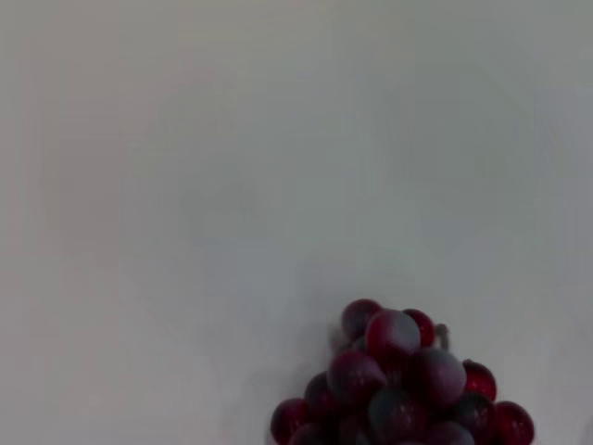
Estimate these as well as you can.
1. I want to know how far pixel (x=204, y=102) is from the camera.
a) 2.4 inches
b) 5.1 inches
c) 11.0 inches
c
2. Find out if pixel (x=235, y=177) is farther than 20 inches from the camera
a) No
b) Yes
a
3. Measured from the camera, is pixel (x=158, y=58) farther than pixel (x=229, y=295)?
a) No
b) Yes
b
